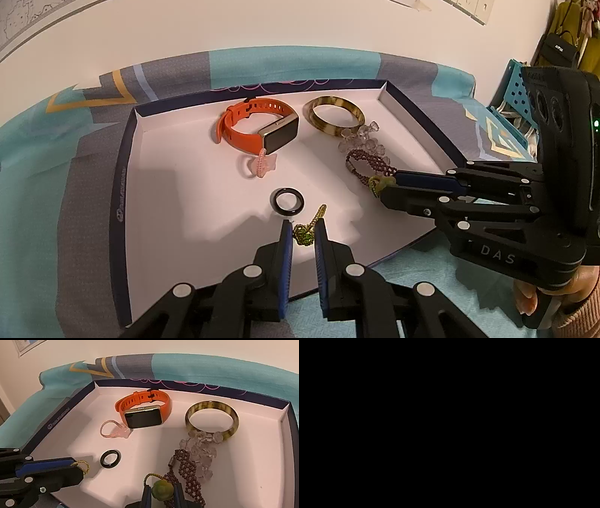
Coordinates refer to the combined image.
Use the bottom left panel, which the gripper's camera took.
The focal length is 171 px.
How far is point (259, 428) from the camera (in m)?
0.17
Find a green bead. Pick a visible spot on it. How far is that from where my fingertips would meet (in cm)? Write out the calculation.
Where the fingertips would meet: at (162, 495), depth ~ 12.9 cm
Green bead: at (162, 489), depth ~ 12.3 cm
Forward = object depth - fingertip depth = 12.3 - 12.9 = -0.6 cm
Right of the fingertips ~ -0.1 cm
Down from the fingertips ~ -0.6 cm
Total distance = sqrt(forward**2 + right**2 + down**2) = sqrt((-0.6)**2 + (-0.1)**2 + (-0.6)**2) = 0.9 cm
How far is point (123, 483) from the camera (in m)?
0.16
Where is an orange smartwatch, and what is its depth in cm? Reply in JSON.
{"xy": [145, 411], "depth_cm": 18.6}
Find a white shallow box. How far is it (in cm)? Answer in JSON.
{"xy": [258, 478], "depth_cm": 13.6}
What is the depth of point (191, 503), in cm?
9.7
